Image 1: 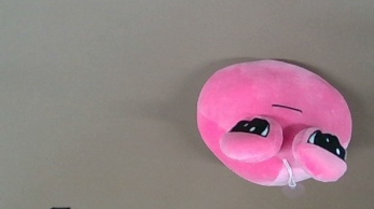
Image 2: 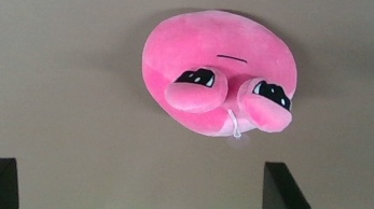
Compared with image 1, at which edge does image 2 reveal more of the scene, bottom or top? bottom
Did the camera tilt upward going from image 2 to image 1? yes
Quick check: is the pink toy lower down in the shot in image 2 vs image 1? no
